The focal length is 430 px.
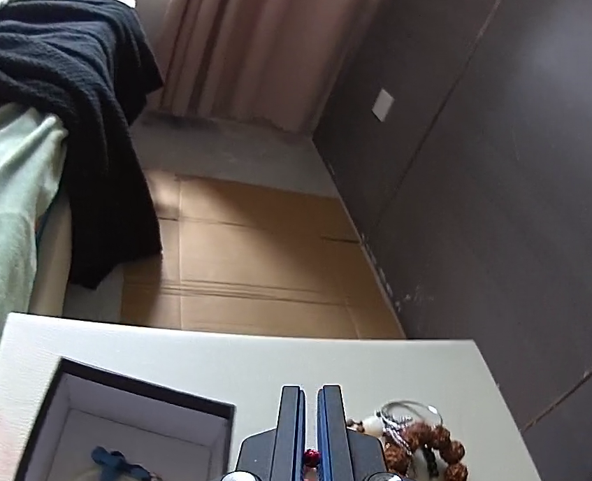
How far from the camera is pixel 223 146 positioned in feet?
4.917

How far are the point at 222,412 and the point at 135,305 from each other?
27.73 inches

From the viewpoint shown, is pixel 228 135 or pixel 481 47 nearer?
pixel 481 47

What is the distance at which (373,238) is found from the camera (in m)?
1.260

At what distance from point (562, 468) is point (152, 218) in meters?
0.939

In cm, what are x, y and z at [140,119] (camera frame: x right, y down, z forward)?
(-56.9, -45.6, 147.5)

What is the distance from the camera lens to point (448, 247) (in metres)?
0.958

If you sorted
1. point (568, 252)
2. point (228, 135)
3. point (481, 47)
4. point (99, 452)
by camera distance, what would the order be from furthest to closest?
point (228, 135)
point (481, 47)
point (568, 252)
point (99, 452)

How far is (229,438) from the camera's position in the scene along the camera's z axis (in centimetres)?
20.5

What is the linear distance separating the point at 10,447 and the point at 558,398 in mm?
771

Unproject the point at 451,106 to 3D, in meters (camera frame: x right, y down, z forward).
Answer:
(0.386, -0.343, 0.997)

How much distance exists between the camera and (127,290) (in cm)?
87.7

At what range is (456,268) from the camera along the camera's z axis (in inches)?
36.27

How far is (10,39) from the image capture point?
19.16 inches

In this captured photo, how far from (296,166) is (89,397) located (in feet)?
4.558

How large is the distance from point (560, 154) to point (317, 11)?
3.312ft

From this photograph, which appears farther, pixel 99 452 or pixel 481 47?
pixel 481 47

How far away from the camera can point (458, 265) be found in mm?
918

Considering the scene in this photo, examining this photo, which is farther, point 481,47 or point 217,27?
point 217,27

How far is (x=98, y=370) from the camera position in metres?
0.210

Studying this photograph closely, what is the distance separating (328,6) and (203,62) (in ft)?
1.544

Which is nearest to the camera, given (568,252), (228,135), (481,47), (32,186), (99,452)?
(99,452)

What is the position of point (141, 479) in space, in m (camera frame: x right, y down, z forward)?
(-0.090, 0.133, 0.206)
